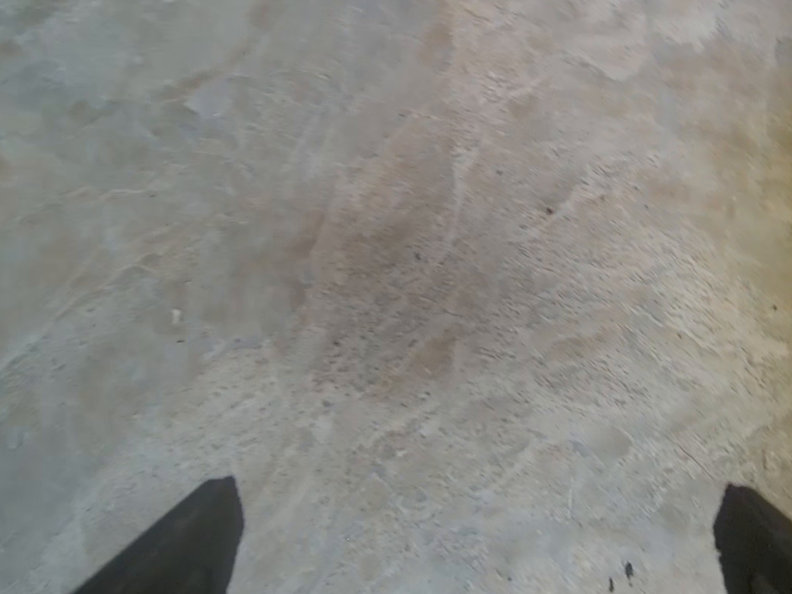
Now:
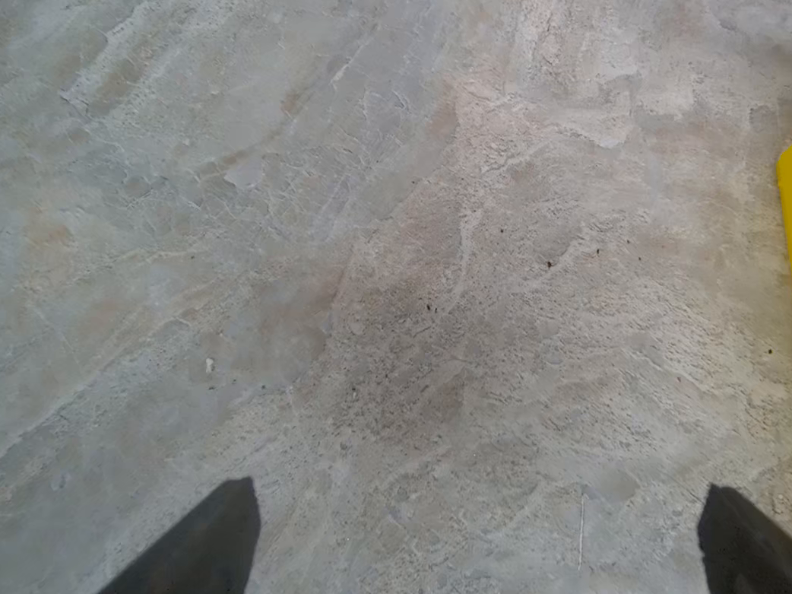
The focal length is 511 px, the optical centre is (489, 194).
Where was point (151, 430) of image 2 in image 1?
[115, 384]
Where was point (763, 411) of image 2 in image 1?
[762, 369]
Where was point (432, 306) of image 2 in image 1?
[421, 255]
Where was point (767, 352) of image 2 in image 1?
[772, 308]
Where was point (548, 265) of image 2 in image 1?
[548, 212]
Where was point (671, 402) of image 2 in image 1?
[670, 359]
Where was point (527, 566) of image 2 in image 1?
[516, 521]
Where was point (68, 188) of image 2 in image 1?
[1, 112]
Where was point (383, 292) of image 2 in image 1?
[367, 238]
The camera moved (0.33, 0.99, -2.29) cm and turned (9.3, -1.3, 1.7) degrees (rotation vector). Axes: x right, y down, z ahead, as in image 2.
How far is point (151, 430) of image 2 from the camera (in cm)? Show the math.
In image 1: (115, 384)
Lens distortion: small, but non-square pixels can throw off triangulation
Depth ≈ 18.0 cm
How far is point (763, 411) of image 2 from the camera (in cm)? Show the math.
In image 1: (762, 369)
Lens distortion: small, but non-square pixels can throw off triangulation
Depth ≈ 21.7 cm
